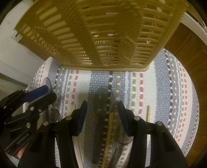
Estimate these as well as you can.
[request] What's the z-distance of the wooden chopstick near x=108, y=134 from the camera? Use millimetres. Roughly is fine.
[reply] 120 mm
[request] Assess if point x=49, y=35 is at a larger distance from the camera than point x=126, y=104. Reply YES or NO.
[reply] NO
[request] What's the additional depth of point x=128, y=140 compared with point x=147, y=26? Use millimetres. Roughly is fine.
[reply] 67 mm
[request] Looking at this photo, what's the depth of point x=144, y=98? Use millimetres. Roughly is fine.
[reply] 124 mm
